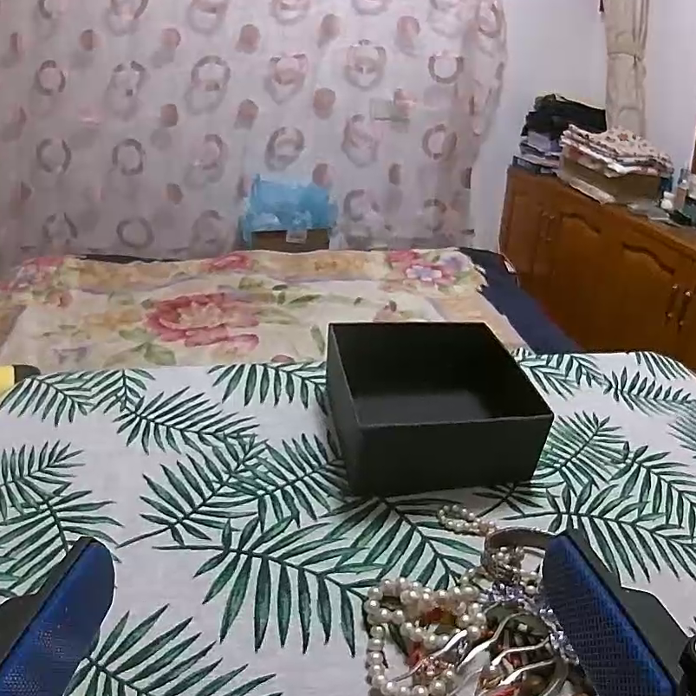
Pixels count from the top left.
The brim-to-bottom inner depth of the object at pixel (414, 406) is 5.4 centimeters.
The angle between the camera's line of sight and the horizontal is 29°.
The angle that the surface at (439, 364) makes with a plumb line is 14°.
